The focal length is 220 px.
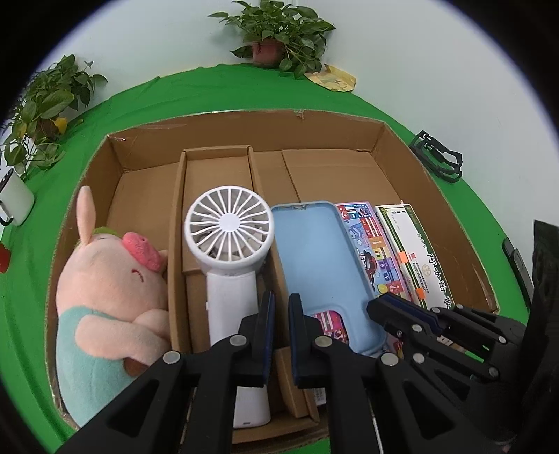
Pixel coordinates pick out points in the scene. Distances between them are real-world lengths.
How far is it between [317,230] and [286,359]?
0.12m

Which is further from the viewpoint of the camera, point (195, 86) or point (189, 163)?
point (195, 86)

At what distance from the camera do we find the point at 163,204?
0.757ft

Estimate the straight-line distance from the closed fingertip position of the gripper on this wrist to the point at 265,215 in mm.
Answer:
50

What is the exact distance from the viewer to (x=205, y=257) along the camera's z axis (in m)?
0.11

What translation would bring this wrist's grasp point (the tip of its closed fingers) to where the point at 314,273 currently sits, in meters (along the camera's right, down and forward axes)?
(0.028, -0.007, 0.046)

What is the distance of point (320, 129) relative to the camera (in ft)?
0.98

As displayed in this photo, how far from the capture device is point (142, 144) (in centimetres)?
23.4

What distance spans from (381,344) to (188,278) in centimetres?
15.8

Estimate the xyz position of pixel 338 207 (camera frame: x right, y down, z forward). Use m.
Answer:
(0.059, -0.033, 0.217)

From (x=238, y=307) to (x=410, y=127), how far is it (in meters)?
0.67

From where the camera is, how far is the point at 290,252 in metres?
0.19

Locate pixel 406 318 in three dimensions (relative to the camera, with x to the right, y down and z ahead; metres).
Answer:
(0.076, 0.048, 0.109)

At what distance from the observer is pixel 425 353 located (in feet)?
0.24

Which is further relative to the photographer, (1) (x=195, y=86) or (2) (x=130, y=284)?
(1) (x=195, y=86)

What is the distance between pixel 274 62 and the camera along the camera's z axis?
0.64 m

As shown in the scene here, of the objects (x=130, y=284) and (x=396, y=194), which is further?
(x=396, y=194)

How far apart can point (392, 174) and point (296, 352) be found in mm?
323

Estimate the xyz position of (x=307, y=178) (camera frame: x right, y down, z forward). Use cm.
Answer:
(3.5, -8.2, 28.0)

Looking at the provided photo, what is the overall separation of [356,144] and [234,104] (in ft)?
0.99

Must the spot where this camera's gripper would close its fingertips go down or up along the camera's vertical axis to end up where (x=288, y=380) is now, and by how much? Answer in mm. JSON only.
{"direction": "down", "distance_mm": 49}

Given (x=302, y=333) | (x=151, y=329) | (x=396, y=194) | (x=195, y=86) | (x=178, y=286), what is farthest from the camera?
(x=195, y=86)

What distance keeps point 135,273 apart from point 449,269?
32.8 cm

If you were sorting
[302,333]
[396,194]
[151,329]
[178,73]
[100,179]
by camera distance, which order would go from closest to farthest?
[302,333], [151,329], [100,179], [396,194], [178,73]

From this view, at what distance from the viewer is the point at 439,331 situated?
0.303 feet

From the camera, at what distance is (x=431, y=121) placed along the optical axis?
424 mm

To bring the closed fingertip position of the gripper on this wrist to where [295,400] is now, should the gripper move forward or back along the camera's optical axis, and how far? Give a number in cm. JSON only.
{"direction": "back", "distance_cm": 3.0}
